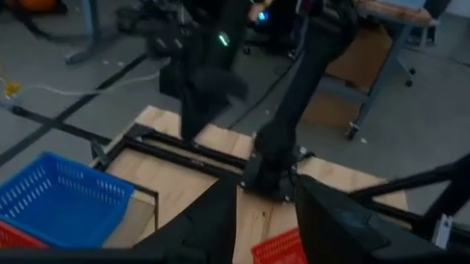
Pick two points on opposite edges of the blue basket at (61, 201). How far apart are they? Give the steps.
Physical size ≈ 15.5 cm
Opposite edges: (7, 181), (116, 224)
Size in the image = √((116 − 7)² + (224 − 181)²) = 117 px
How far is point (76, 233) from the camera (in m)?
0.43
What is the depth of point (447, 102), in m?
3.27
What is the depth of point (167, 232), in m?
0.07
